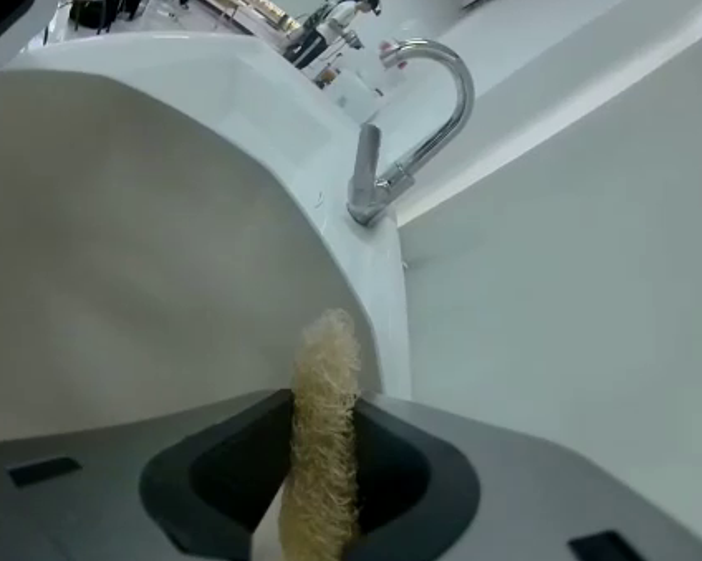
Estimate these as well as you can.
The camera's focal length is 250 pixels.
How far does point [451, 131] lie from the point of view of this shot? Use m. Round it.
About 0.30 metres.
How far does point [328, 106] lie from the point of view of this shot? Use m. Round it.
About 0.66 metres.
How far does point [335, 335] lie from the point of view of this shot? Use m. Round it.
About 0.11 metres.
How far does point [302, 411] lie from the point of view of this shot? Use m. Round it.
About 0.10 metres.
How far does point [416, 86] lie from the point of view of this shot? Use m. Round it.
About 1.02 metres.
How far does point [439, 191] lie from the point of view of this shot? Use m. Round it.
About 0.63 metres.
